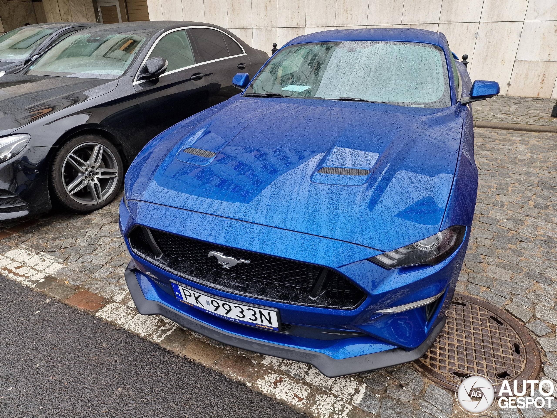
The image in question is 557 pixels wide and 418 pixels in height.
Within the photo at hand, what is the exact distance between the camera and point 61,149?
3248 mm

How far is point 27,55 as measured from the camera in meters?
5.74

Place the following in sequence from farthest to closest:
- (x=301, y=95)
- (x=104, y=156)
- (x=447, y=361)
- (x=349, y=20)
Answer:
1. (x=349, y=20)
2. (x=104, y=156)
3. (x=301, y=95)
4. (x=447, y=361)

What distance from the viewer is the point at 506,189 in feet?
13.3

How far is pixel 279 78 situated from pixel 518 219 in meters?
2.51

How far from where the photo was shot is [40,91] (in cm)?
355

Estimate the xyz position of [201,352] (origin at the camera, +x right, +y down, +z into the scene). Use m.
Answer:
(-0.44, 0.82, 2.17)

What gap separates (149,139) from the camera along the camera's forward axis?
4.03 meters

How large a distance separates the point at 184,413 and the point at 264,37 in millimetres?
10449

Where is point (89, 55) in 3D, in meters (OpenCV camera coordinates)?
(-2.11, -1.71, 4.21)

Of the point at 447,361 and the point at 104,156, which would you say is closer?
the point at 447,361

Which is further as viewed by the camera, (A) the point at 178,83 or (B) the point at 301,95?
(A) the point at 178,83

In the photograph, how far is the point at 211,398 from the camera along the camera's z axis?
1.88m

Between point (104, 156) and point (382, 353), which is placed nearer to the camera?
point (382, 353)

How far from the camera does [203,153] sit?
6.96 feet

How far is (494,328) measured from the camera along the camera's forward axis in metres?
2.24

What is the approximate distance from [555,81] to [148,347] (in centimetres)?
932

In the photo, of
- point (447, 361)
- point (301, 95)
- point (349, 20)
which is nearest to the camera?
point (447, 361)

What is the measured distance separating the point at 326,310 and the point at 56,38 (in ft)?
21.7

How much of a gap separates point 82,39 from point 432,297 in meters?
4.86

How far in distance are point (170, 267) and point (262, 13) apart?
10136 millimetres

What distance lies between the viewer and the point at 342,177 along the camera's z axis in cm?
180

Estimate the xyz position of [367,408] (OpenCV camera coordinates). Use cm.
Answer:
(43, 96, 182)
